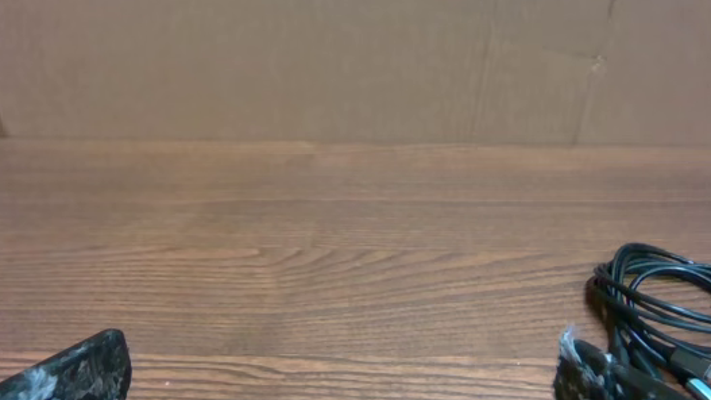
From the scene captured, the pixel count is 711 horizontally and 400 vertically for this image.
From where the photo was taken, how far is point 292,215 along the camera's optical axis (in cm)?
45.4

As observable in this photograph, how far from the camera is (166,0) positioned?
535 mm

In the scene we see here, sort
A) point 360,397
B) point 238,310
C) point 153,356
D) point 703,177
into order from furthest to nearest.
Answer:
point 703,177 → point 238,310 → point 153,356 → point 360,397

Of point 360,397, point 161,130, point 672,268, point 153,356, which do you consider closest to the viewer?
point 360,397

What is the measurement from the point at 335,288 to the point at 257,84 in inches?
13.42

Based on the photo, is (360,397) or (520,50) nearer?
(360,397)

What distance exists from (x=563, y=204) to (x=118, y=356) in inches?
18.68

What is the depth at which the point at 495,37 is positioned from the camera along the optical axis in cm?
55.6

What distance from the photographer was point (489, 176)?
0.53 metres

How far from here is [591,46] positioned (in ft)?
1.84

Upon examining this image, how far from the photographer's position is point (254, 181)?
1.699 feet

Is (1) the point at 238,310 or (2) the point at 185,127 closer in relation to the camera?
(1) the point at 238,310

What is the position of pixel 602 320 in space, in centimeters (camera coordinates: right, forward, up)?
(18.6, 33.0, -9.1)

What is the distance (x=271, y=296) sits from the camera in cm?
35.0

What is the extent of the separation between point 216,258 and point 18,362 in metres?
0.16

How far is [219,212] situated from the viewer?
0.46m

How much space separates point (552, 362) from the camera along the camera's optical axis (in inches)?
11.69

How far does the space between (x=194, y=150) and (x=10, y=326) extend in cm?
31.7

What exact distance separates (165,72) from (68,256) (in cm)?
28.9

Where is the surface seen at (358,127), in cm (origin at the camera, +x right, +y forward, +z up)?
(0.3, 61.6, 10.1)

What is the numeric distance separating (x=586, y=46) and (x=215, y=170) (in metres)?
0.49

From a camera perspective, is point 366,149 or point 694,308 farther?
point 366,149

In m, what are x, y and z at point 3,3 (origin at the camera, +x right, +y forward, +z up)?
(-0.440, 0.537, 0.245)
